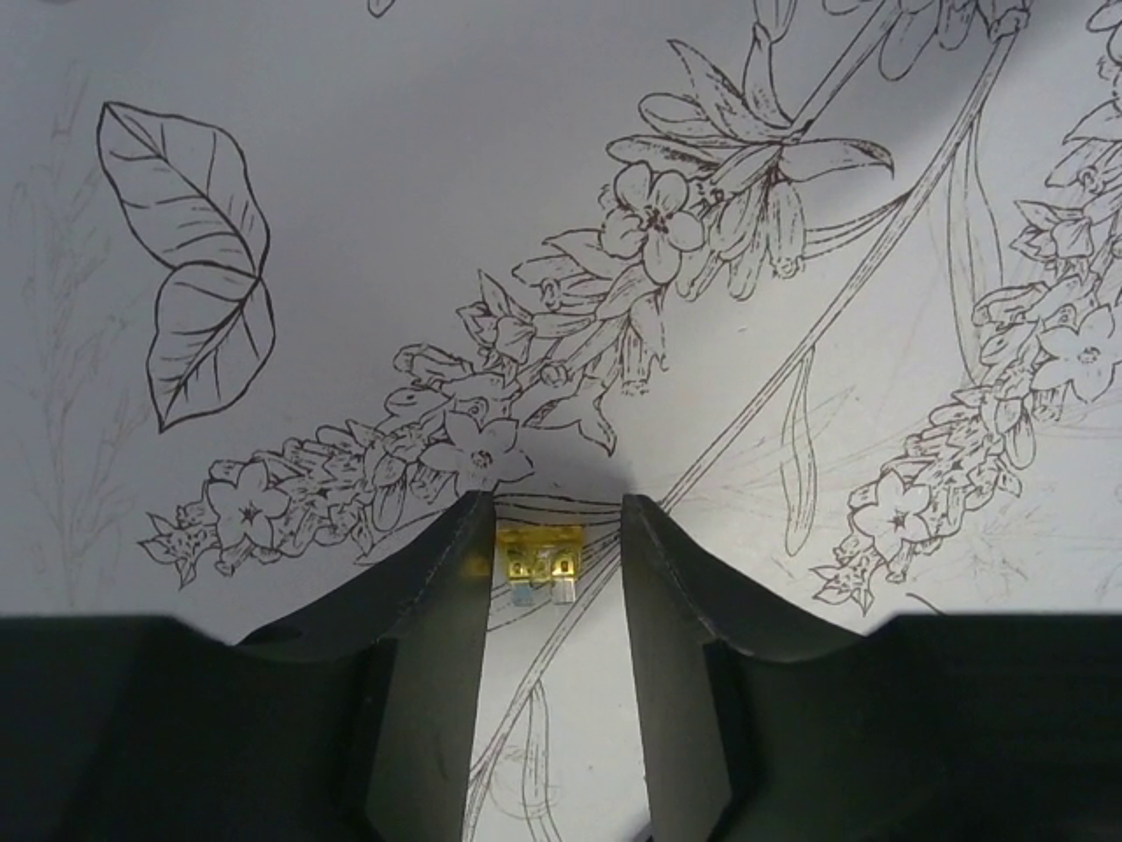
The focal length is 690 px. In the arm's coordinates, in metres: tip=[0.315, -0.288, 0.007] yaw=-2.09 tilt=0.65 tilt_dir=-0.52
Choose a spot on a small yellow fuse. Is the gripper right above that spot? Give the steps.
Small yellow fuse: at (535, 553)
Spot straight below the gripper: (533, 500)
Gap right in the image: about 0.000 m
Gap up in the image: about -0.012 m
Image right, in the arm's axes = (cos(yaw), sin(yaw)) = (cos(-2.09), sin(-2.09)) = (-0.496, -0.868)
Image up, in the arm's axes = (-sin(yaw), cos(yaw)) = (0.868, -0.496)
Move = gap right * image right + gap up * image up = 0.000 * (-0.496, -0.868) + (-0.012) * (0.868, -0.496) = (-0.010, 0.006) m
Target = tip + move = (0.315, -0.288) + (-0.010, 0.006) = (0.305, -0.282) m
Distance to move = sqrt((-0.010)^2 + 0.006^2) = 0.012 m
Lined up (within 0.02 m)? 0.012 < 0.02, so yes
